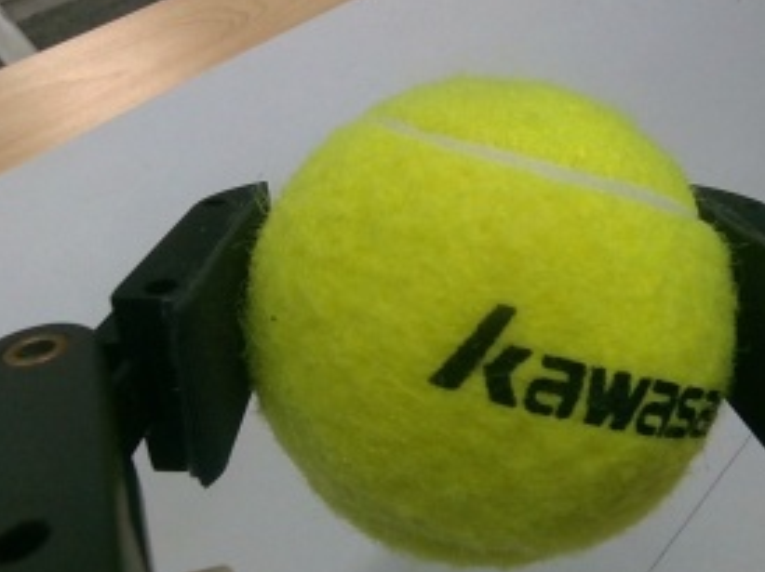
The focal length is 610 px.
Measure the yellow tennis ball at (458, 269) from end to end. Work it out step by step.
Physical size ≈ 6.4 cm
Endpoints: (367, 112), (611, 531)
Size in pixels = √((611 − 367)² + (531 − 112)²) = 485 px
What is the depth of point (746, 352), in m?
0.09
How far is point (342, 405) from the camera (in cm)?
7.5
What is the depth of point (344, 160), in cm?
7.8
